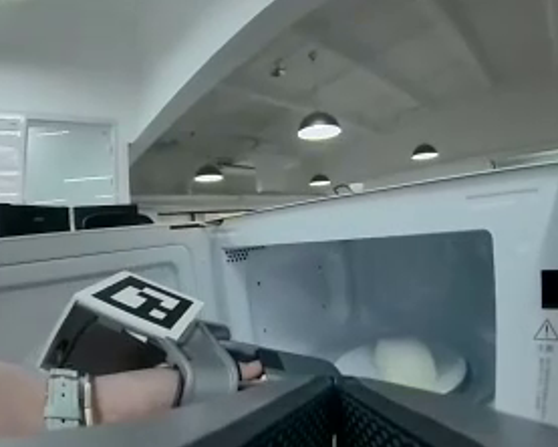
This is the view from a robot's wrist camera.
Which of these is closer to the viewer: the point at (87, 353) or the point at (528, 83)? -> the point at (87, 353)
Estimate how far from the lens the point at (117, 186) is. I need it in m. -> 3.14 m
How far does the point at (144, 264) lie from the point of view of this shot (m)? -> 0.30 m
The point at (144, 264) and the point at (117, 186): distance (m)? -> 3.28 m
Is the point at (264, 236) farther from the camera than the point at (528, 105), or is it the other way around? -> the point at (528, 105)
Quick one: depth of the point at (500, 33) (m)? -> 2.57 m
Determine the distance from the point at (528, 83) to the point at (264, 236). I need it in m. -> 5.26 m
